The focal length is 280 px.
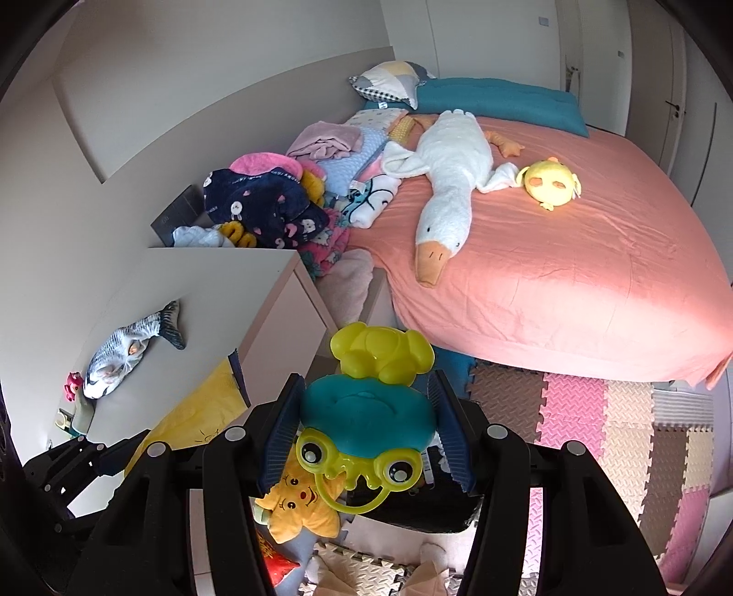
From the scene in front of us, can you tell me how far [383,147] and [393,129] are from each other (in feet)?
1.164

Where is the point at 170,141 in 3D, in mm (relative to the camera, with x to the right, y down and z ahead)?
(-518, -443, 512)

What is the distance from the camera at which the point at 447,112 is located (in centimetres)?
93.0

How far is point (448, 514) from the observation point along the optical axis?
609 mm

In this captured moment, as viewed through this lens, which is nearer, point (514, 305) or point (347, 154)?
point (514, 305)

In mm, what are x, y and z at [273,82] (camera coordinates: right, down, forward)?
(-354, -864, 774)

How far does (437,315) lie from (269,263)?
1.851 ft

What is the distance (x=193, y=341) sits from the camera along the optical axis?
31.6 centimetres

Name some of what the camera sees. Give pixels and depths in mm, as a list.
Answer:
- yellow star plush (298, 504): 703 mm
- black bin (426, 509): 670 mm

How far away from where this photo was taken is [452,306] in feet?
2.488

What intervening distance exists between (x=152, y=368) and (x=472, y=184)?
0.883 meters

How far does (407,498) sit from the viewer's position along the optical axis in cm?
71.2

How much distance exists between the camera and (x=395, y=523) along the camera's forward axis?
0.546 meters

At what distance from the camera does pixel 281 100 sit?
0.845 metres

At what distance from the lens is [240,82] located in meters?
0.643

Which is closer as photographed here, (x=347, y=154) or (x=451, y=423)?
(x=451, y=423)

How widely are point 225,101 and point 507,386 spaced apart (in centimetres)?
135.1

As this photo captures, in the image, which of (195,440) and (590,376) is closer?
(195,440)
